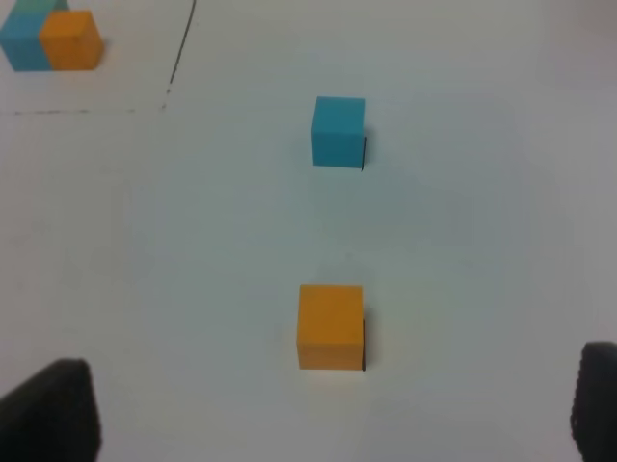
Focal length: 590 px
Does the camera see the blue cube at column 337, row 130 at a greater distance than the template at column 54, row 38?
no
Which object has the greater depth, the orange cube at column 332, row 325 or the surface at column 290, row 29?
The surface at column 290, row 29 is farther.
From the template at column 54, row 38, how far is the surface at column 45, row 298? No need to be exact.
Estimated: 268 mm.
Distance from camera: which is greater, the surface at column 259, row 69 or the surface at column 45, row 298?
My answer is the surface at column 259, row 69.
